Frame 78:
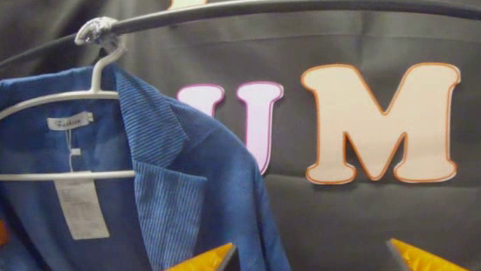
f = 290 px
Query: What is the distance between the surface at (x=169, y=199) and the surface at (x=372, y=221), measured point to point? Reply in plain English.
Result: The distance is about 51 cm.
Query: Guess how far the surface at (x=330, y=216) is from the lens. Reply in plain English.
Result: The surface at (x=330, y=216) sits about 63 cm away.
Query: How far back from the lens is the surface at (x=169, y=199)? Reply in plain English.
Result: The camera is 29 cm from the surface at (x=169, y=199).
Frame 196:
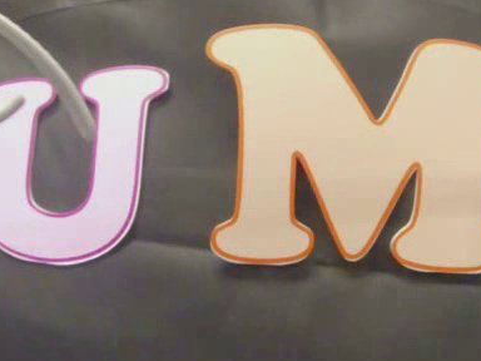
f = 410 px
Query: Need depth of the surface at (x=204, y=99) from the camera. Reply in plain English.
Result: It's 47 cm away.
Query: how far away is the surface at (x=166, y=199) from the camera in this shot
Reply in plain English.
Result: It's about 47 cm away.
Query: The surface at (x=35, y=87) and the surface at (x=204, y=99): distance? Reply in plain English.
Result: Approximately 26 cm.
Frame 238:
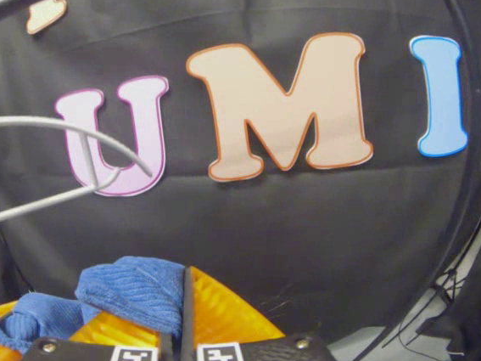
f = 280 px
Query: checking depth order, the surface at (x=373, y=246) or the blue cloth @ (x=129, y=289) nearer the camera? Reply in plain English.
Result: The blue cloth @ (x=129, y=289) sits closer.
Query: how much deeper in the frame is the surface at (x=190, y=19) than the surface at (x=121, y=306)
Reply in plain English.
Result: Depth difference is 37 cm.
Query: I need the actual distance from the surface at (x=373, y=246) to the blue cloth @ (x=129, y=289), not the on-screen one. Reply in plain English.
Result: Best guess: 64 cm.
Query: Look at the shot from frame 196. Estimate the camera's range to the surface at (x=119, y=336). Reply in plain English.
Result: Maybe 44 cm.
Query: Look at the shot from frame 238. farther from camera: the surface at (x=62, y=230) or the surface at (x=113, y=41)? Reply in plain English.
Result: the surface at (x=62, y=230)
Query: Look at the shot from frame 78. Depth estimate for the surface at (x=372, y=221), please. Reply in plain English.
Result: It's 58 cm away.
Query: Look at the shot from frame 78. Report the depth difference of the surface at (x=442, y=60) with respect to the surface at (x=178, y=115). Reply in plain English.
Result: The surface at (x=442, y=60) is farther by 16 cm.
